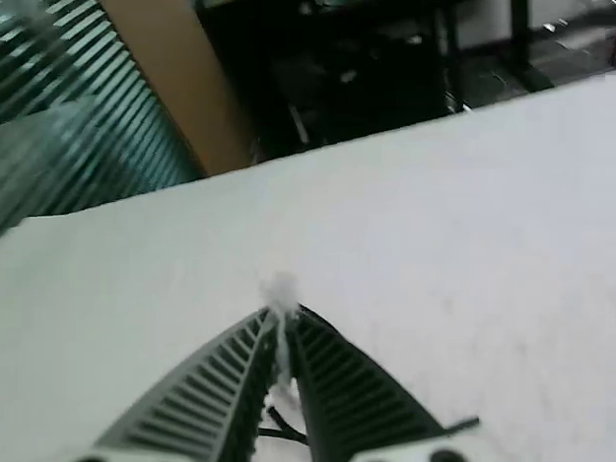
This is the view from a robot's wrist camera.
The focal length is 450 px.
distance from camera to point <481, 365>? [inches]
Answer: About 10.1 in.
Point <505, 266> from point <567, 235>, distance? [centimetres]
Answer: About 4.6 cm.
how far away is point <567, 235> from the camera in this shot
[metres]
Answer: About 0.299 m.
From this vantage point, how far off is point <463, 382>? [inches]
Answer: About 9.9 in.
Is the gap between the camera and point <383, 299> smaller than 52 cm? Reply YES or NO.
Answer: YES.
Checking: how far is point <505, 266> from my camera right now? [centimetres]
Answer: About 29.5 cm.
